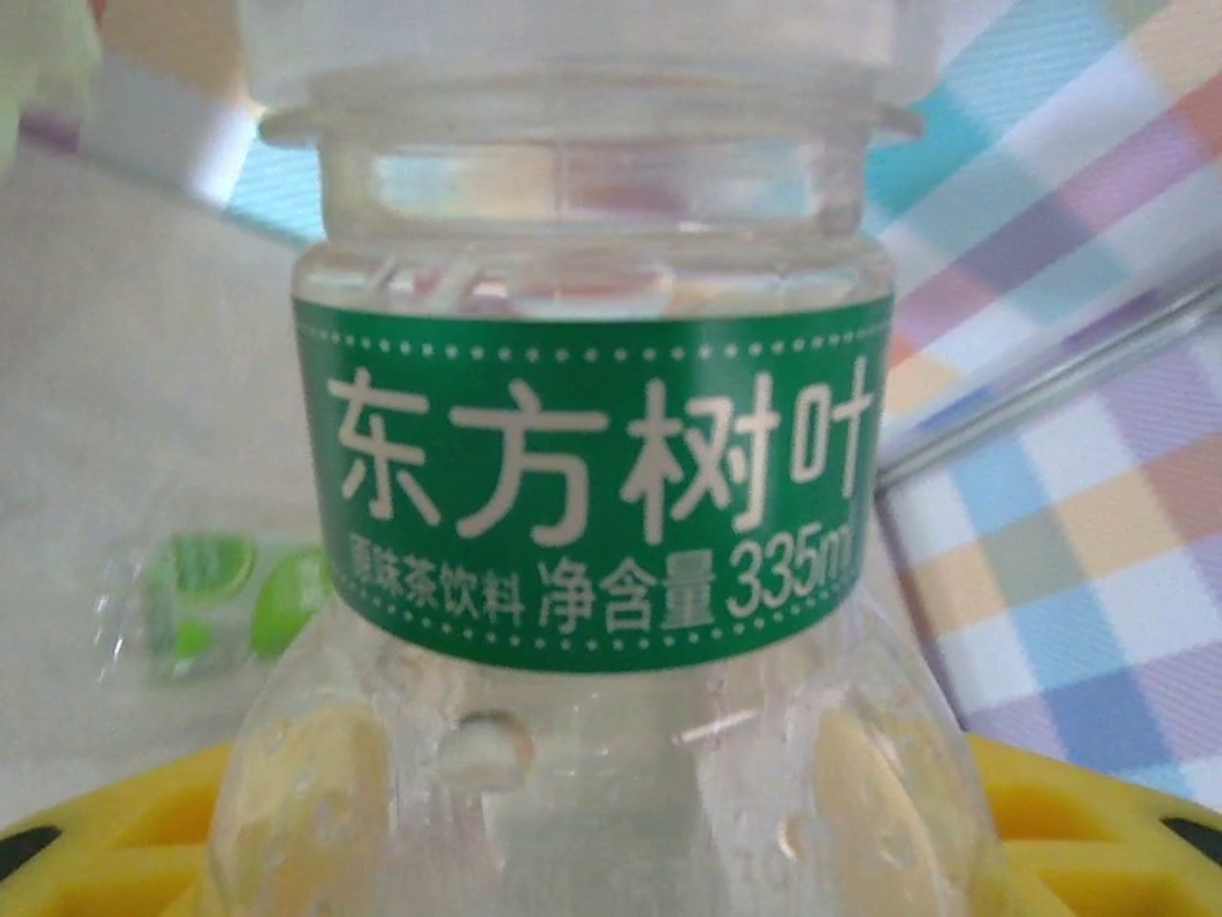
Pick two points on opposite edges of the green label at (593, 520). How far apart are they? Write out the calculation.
Physical span ≈ 3.1 cm
Edge pixels: (593, 324), (594, 672)
Span in pixels = √((594 − 593)² + (672 − 324)²) = 348 px
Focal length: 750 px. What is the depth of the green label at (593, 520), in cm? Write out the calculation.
Distance from the camera = focal length × physical span ÷ span in pixels = 750 × 3.1 ÷ 348 = 6.7 cm
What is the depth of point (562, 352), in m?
0.06
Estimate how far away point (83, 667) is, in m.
0.34
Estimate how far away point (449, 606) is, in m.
0.07
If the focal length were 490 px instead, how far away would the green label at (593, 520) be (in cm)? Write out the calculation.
Distance from the camera = focal length × physical span ÷ span in pixels = 490 × 3.1 ÷ 348 = 4.4 cm
